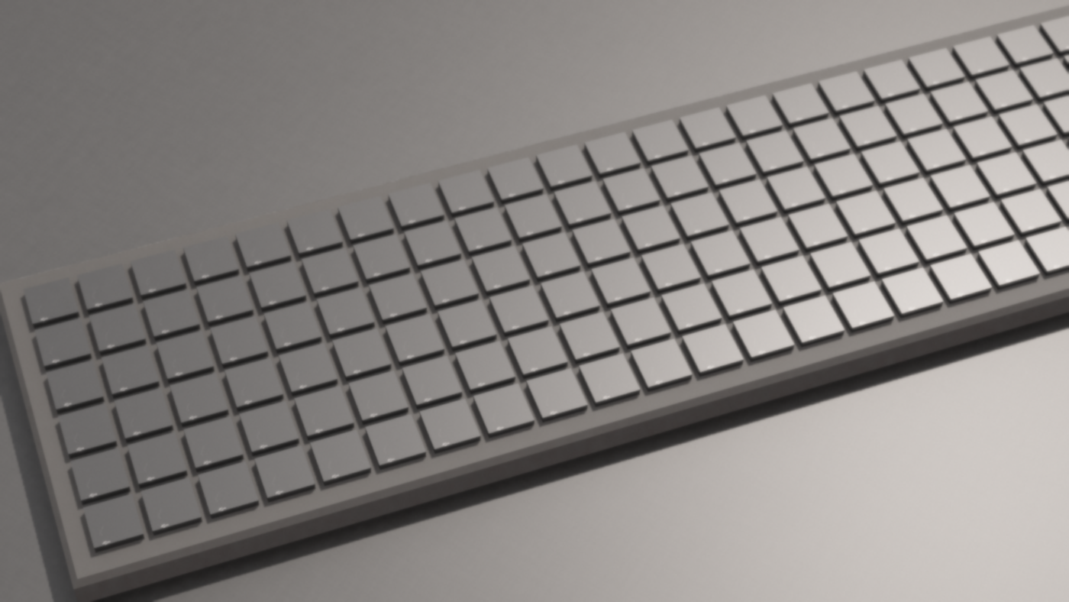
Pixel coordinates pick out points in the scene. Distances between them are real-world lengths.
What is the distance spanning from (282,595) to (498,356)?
0.110 metres

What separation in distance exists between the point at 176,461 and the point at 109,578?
4.5 centimetres

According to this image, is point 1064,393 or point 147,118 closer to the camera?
point 1064,393

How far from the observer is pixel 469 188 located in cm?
77.2

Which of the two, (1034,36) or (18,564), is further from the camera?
(1034,36)

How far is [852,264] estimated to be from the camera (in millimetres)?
753

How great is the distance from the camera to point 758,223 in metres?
0.764

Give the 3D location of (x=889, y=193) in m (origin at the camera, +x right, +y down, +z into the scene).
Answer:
(0.129, -0.039, 0.774)

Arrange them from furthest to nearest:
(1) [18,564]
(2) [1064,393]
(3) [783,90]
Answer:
1. (3) [783,90]
2. (2) [1064,393]
3. (1) [18,564]

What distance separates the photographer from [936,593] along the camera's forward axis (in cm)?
69.1

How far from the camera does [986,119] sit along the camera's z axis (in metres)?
0.797

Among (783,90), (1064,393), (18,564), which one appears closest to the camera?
(18,564)

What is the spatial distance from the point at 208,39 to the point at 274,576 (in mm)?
248

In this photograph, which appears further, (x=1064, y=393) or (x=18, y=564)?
(x=1064, y=393)

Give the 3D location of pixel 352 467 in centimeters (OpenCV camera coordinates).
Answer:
(-6.0, 5.4, 69.7)

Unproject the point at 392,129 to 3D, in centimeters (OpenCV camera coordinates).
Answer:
(-5.4, -6.5, 81.2)

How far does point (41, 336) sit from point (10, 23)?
17.3 centimetres

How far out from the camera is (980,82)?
809mm

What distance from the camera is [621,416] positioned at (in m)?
0.715

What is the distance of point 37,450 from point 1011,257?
34.4 centimetres

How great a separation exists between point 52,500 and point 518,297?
0.565ft

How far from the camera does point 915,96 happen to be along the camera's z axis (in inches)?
31.64

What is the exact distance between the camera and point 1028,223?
0.766 meters
